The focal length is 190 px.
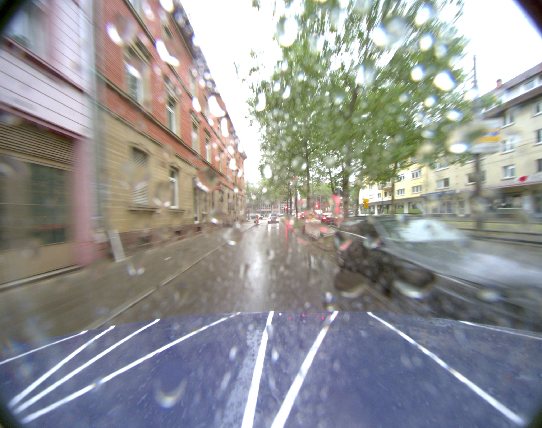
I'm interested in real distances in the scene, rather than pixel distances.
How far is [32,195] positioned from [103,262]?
88.4 inches

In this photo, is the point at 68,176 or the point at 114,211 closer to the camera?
the point at 68,176

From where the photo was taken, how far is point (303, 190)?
41.6 meters

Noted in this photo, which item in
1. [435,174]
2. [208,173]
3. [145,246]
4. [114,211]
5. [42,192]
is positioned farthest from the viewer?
[435,174]

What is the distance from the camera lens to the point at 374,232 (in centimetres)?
387

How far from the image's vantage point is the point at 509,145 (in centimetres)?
2005

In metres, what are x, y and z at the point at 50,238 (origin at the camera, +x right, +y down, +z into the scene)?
(-5.20, 0.53, 4.46)

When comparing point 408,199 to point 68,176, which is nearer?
point 68,176

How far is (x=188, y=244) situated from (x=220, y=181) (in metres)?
9.97

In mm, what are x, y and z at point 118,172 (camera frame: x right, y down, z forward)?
(-4988, -1415, 6165)

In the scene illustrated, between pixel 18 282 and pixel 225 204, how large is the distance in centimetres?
1663

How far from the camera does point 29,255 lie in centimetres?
400

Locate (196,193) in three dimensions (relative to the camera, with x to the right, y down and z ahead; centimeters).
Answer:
(-531, -161, 1335)

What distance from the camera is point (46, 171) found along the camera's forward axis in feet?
14.3

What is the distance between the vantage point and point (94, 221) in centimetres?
514

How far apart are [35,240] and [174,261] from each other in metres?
3.21

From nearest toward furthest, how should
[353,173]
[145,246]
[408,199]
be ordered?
[145,246]
[353,173]
[408,199]

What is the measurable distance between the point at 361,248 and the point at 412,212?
38.1 meters

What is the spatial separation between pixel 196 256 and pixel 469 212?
107 ft

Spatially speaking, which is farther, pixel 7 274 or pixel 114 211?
pixel 114 211

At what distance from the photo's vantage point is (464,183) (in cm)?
2468

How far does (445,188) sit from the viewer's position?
27.5m

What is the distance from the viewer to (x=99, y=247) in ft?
17.0
